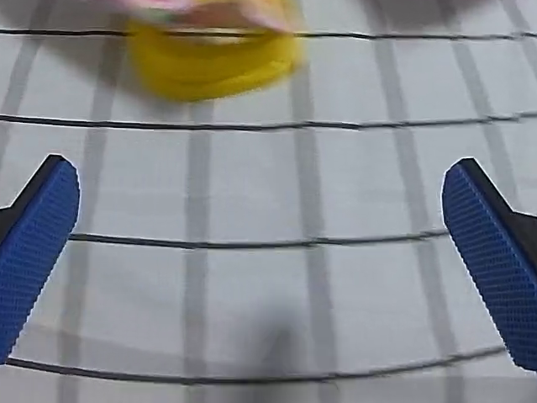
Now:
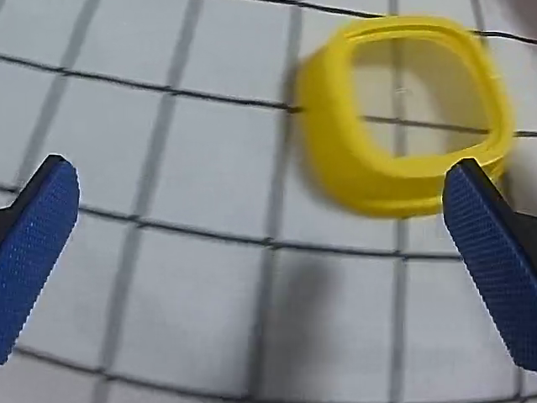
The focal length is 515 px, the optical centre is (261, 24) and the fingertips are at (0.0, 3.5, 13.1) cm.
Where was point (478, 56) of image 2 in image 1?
out of view
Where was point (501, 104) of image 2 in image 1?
[295, 16]
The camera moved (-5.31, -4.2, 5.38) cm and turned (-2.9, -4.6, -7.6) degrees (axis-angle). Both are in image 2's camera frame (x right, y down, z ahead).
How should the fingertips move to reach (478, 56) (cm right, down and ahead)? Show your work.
In image 1: out of view, so can't triangulate
Depth ≈ 16.7 cm
Right of the camera ≈ 7.5 cm
Down from the camera ≈ 1.1 cm
Offset = (right, down, depth) - fingertips = (7.5, 1.1, 16.7) - (0.0, 3.5, 13.1) = (7.5, -2.4, 3.6) cm
If I closed now, would that point be between the fingertips? no
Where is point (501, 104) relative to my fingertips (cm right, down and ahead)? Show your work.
In image 1: (295, 16)
Lens distortion: too large to triangulate
Depth ≈ 15.8 cm
Right of the camera ≈ 8.0 cm
Down from the camera ≈ 2.7 cm
Offset = (right, down, depth) - fingertips = (8.0, 2.7, 15.8) - (0.0, 3.5, 13.1) = (8.0, -0.8, 2.7) cm
If I closed now, would that point be between the fingertips? no
